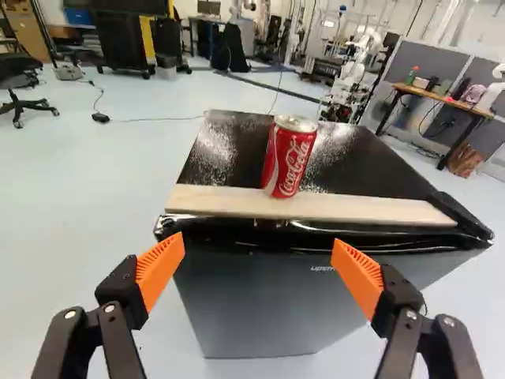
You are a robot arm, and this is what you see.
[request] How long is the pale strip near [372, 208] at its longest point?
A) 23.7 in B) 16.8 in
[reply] B
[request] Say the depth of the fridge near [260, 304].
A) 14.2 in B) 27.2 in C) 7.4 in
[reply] A
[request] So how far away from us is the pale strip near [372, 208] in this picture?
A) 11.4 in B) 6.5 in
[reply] A
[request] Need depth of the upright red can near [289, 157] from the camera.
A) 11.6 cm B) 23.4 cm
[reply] B
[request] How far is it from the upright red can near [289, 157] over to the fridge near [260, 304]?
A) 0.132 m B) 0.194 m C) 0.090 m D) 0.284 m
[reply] D
